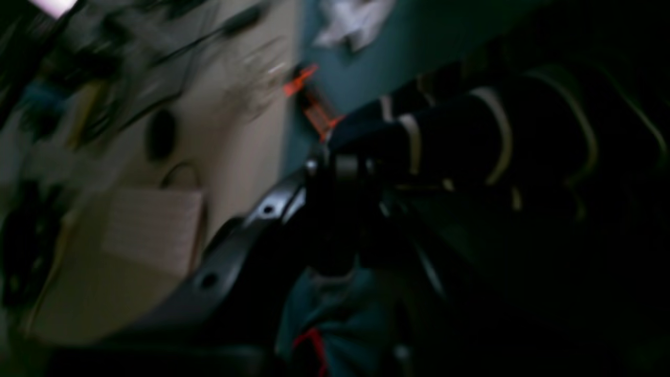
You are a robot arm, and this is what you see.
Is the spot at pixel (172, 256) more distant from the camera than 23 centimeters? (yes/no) yes
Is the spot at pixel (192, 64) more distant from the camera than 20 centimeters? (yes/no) yes
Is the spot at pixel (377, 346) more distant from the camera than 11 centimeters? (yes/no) yes
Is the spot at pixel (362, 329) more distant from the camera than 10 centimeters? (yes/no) yes
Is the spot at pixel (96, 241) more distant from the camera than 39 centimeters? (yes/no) yes
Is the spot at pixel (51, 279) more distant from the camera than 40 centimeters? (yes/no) yes
